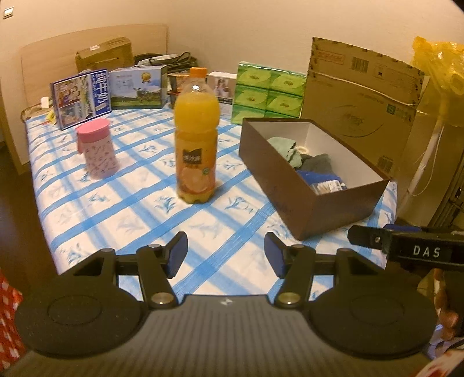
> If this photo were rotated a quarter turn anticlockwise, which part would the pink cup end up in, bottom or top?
bottom
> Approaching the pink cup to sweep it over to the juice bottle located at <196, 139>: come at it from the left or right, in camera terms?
left
